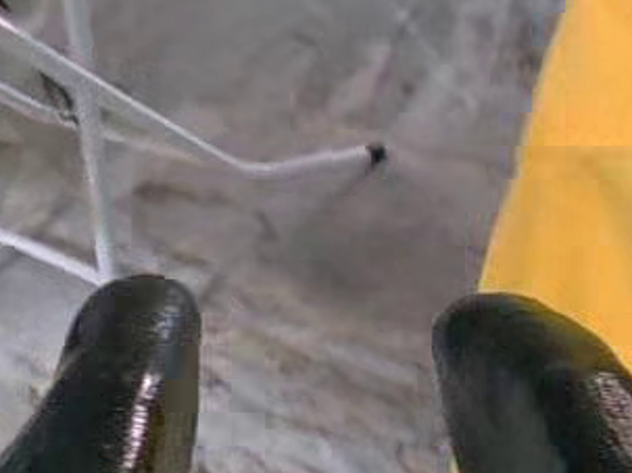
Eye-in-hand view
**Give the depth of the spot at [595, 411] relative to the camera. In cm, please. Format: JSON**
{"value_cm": 7.0}

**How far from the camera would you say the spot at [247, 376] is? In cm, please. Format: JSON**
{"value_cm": 101.2}

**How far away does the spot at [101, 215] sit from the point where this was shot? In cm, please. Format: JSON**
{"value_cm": 94.3}

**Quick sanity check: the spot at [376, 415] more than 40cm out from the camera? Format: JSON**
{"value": true}

